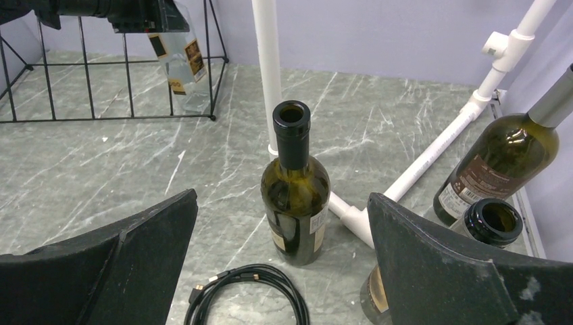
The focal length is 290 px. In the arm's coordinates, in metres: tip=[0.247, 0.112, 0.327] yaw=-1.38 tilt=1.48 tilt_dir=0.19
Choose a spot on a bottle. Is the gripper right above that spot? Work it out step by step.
Bottle: at (295, 182)
Going straight down, the gripper lands at: (301, 304)
Gap right in the image ≈ 0.002 m
Gap up in the image ≈ 0.074 m
Image right, in the arm's axes = (cos(yaw), sin(yaw)) = (cos(-1.38), sin(-1.38)) = (0.190, -0.982)
Image up, in the arm's axes = (-sin(yaw), cos(yaw)) = (0.982, 0.190)
Move = gap right * image right + gap up * image up = 0.002 * (0.190, -0.982) + 0.074 * (0.982, 0.190) = (0.073, 0.012) m
Target = tip + move = (0.247, 0.112) + (0.073, 0.012) = (0.320, 0.124) m
Distance to move = sqrt(0.073^2 + 0.012^2) = 0.074 m
Lined up (within 0.02 m)? 0.074 >= 0.02, so no
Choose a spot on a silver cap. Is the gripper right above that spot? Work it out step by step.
Silver cap: at (552, 108)
Going straight down, the gripper lands at: (301, 304)
Gap right in the image ≈ 0.254 m
Gap up in the image ≈ 0.132 m
Image right, in the arm's axes = (cos(yaw), sin(yaw)) = (cos(-1.38), sin(-1.38)) = (0.190, -0.982)
Image up, in the arm's axes = (-sin(yaw), cos(yaw)) = (0.982, 0.190)
Move = gap right * image right + gap up * image up = 0.254 * (0.190, -0.982) + 0.132 * (0.982, 0.190) = (0.178, -0.224) m
Target = tip + move = (0.247, 0.112) + (0.178, -0.224) = (0.425, -0.112) m
Distance to move = sqrt(0.178^2 + (-0.224)^2) = 0.286 m
Lined up (within 0.02 m)? 0.286 >= 0.02, so no
